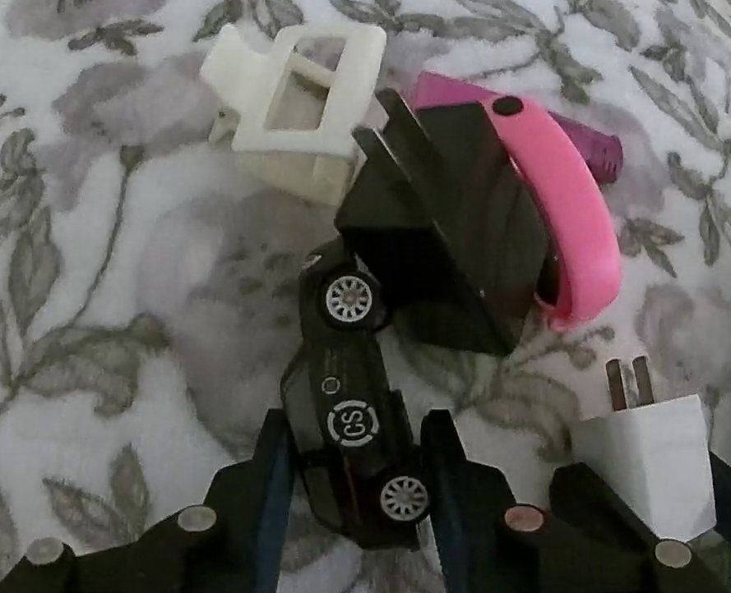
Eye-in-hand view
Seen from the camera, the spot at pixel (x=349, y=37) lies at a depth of 136 mm.
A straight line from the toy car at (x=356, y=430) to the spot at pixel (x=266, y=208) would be 75 mm long.
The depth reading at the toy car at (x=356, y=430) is 103 mm.
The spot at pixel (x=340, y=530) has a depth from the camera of 105 mm.
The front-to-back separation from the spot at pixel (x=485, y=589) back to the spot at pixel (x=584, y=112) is 114 mm.
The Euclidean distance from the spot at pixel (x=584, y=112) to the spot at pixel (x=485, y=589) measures 178 mm.
